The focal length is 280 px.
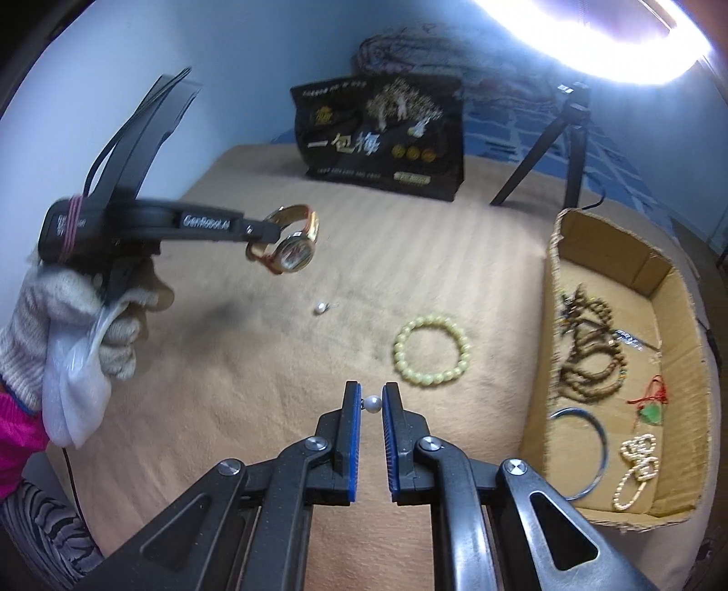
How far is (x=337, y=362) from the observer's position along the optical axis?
0.217 meters

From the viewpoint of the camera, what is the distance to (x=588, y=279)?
0.738ft

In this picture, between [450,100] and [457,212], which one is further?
[457,212]

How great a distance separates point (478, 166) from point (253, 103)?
56.7 cm

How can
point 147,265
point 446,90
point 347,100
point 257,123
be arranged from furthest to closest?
1. point 257,123
2. point 347,100
3. point 446,90
4. point 147,265

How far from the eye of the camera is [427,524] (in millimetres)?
141

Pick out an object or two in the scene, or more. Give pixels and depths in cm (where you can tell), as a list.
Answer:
- red cord charm [651, 405]
- thin metal bangle [592, 455]
- cream bead string [637, 468]
- corrugated cardboard box [553, 291]: 16.6 cm
- ribbed beige blanket [282, 364]: 22.2 cm
- watch [296, 250]: 19.1 cm

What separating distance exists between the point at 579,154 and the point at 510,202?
0.443 feet

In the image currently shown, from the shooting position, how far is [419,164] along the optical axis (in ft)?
1.009

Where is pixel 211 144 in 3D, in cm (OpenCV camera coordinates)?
(-35.1, -38.8, 47.3)

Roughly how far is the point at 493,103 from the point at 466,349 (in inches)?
38.41

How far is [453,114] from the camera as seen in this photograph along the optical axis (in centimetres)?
24.7

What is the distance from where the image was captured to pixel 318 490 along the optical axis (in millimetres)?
62

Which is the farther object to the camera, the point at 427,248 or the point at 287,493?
the point at 427,248

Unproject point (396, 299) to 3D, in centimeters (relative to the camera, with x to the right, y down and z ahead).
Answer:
(2.7, -1.4, 24.5)

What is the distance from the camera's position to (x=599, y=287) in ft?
0.716

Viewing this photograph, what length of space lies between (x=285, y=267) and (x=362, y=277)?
0.089m

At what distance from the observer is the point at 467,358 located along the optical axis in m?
0.202
